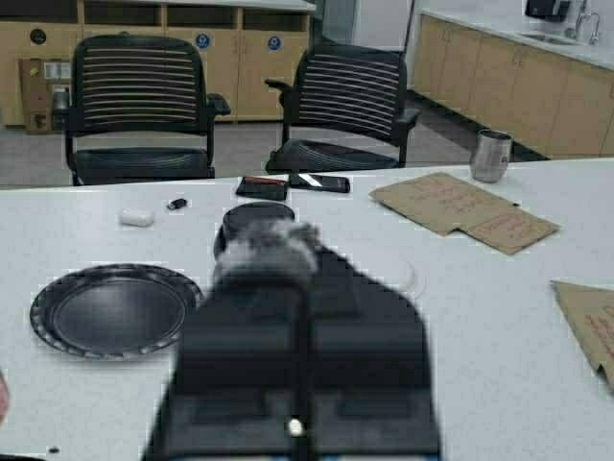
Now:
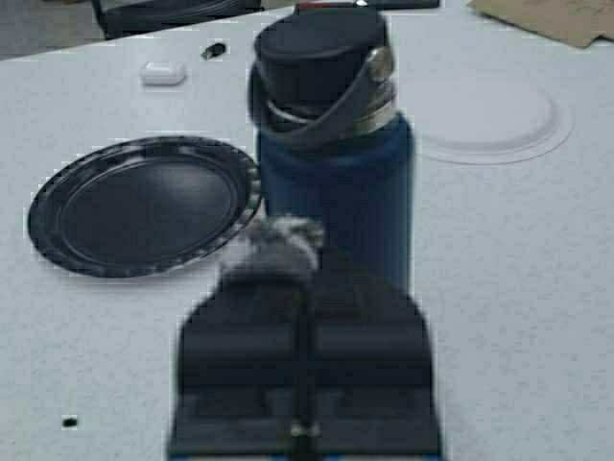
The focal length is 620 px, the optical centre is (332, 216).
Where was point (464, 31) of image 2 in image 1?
[364, 212]
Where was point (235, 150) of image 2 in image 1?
[187, 279]
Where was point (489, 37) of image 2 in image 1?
[381, 219]
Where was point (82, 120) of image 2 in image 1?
[69, 245]
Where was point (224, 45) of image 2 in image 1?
[185, 200]
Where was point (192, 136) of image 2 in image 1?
[156, 266]
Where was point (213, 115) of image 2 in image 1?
[171, 253]
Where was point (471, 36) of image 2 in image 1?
[368, 217]
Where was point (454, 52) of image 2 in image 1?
[353, 227]
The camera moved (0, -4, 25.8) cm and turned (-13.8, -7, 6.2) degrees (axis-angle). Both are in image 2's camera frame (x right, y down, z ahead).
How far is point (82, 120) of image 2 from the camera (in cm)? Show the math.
Same point in image 1: (69, 245)
Lens distortion: small
Without the rotation = (69, 245) rotated by (13.8, 7, -6.2) degrees = (148, 120)
Parallax in x = 148 - 82 = 66 px
Pixels from centre = 148 - 332 = -184 px
Depth = (focal length * move right - pixels from centre * move ahead) / parallax = (620 * 0 - (-184) * 25.8) / 66 = (0 - (-4747.2)) / 66 = 4747.2 / 66 = 71.9 cm
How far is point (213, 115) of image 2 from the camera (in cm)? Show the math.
Same point in image 1: (171, 253)
Lens distortion: small
Without the rotation = (171, 253) rotated by (13.8, 7, -6.2) degrees = (245, 116)
Parallax in x = 245 - 213 = 32 px
Pixels from centre = 245 - 332 = -87 px
Depth = (focal length * move right - pixels from centre * move ahead) / parallax = (620 * 0 - (-87) * 25.8) / 32 = (0 - (-2244.6)) / 32 = 2244.6 / 32 = 70.1 cm
